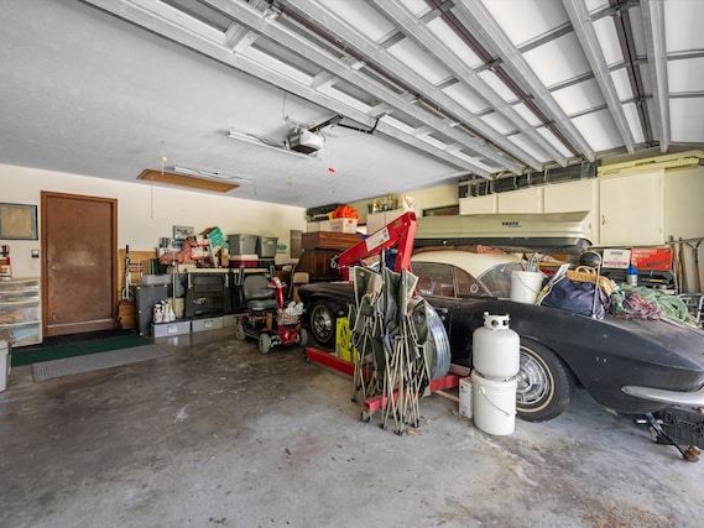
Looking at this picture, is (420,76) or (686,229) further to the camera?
(686,229)

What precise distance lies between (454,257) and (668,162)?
3.14 metres

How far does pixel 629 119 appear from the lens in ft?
10.6

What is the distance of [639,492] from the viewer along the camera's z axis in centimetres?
178

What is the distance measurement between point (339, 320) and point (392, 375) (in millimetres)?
1531

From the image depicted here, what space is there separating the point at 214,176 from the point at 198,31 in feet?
12.5

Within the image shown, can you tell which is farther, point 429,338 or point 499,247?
point 499,247

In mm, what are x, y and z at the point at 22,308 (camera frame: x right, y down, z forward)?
(-5103, 694, 5236)

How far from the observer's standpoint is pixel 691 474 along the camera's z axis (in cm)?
193

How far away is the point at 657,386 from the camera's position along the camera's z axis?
2.00 metres

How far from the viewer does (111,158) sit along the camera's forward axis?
4878 millimetres

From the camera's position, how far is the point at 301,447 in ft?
7.46

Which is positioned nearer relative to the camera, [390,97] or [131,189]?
[390,97]

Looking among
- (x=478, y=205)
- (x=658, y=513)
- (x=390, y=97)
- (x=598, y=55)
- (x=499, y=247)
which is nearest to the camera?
(x=658, y=513)

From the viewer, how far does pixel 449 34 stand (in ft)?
6.71

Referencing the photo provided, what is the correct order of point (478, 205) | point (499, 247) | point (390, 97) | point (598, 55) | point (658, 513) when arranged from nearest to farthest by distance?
point (658, 513) < point (598, 55) < point (390, 97) < point (499, 247) < point (478, 205)

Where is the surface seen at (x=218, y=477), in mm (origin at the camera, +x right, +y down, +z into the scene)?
(-796, 1284, 1973)

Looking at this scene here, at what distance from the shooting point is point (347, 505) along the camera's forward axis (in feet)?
5.71

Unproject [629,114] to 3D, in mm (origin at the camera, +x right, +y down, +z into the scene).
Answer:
(2776, -1496, 3132)

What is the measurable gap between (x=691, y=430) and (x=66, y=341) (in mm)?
7546

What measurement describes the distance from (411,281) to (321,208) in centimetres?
627

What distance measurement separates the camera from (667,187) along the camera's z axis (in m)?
3.99

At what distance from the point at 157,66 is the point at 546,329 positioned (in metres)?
3.60
